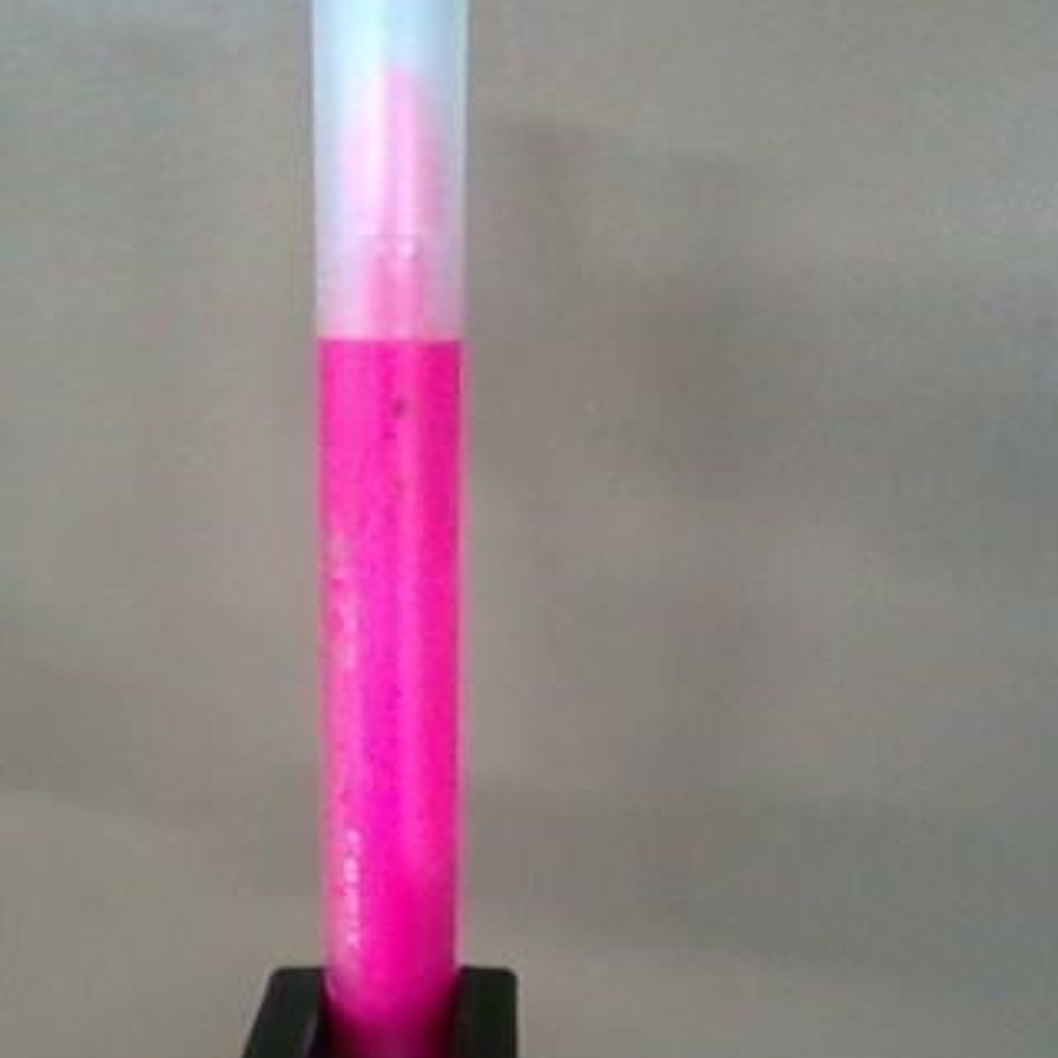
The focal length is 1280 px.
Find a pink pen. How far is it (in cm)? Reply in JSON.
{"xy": [391, 18], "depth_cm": 11.7}
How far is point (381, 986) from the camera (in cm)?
14.0
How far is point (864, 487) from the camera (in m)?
0.22
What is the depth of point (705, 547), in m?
0.22
